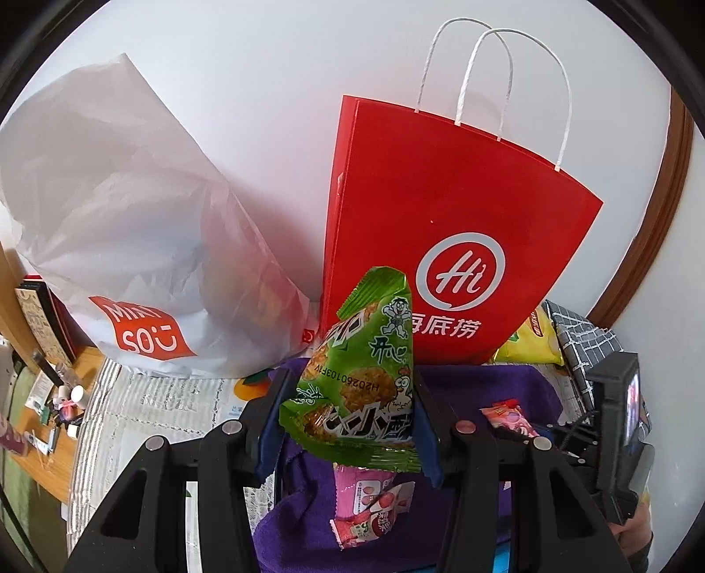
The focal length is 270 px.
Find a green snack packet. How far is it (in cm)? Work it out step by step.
Location: (351, 414)
Endpoints: (302, 374), (412, 368)
Apparent size = √((412 − 302)² + (374 − 368)²) = 110 px
Physical size ≈ 4.1 cm
Depth = focal length × physical size ÷ apparent size = 270 × 4.1 ÷ 110 = 10.1 cm
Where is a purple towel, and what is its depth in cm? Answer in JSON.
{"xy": [307, 536], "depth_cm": 16.9}
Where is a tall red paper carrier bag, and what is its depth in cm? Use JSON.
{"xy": [480, 221], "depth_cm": 17.8}
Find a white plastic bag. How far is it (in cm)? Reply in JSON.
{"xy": [138, 233], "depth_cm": 11.6}
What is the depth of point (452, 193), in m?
0.16
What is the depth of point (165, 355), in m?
0.20
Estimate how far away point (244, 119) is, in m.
0.21
